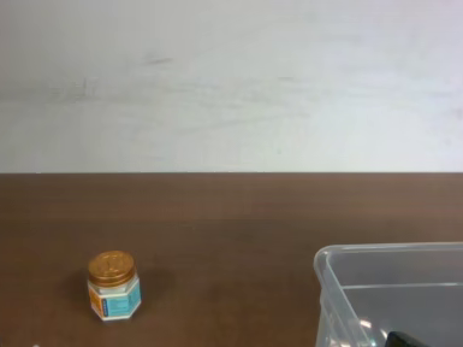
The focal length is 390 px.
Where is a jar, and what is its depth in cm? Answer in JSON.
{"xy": [113, 277], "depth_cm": 32.4}
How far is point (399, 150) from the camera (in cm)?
61.6
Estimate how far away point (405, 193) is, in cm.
56.7
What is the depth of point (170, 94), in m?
0.574
